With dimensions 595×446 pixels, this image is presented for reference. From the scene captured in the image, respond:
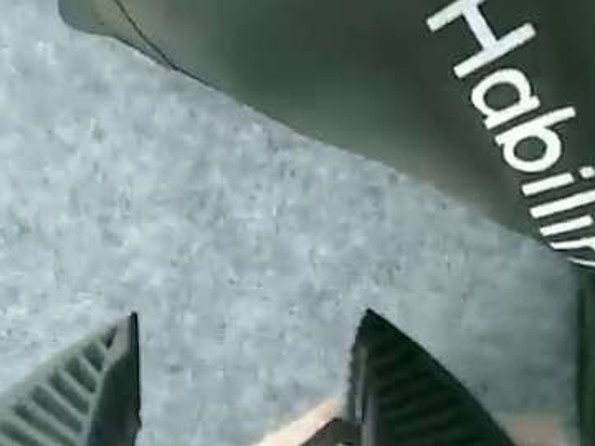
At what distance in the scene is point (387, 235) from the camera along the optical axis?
0.690 ft

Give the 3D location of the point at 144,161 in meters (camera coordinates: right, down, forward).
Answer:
(-0.040, -0.016, 0.192)

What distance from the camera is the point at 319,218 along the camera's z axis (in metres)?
0.206

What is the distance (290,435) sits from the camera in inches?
9.26

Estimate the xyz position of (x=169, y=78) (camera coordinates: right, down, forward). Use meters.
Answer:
(-0.032, -0.037, 0.185)

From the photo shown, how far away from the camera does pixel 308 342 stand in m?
0.220

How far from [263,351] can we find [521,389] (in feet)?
0.261

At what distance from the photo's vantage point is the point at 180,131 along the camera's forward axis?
0.191 m

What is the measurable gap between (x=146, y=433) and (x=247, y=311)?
52 millimetres

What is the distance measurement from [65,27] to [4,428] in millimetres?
113

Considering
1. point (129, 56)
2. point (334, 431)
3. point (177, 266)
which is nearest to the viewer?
point (129, 56)

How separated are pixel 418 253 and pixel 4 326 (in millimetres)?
119

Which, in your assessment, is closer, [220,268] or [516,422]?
[220,268]

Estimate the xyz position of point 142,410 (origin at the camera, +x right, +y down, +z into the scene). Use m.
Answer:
(-0.047, 0.057, 0.223)

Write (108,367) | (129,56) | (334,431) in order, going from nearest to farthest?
(108,367) < (129,56) < (334,431)

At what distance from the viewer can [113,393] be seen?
0.106 metres

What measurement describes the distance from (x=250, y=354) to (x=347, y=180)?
59 millimetres

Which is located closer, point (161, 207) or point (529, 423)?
point (161, 207)

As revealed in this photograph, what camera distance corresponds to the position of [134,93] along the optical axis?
7.30 inches

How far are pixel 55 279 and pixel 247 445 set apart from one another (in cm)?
7.9

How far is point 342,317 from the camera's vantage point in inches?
8.59

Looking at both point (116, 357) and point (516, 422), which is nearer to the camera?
point (116, 357)

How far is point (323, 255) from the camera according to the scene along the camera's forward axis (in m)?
0.210
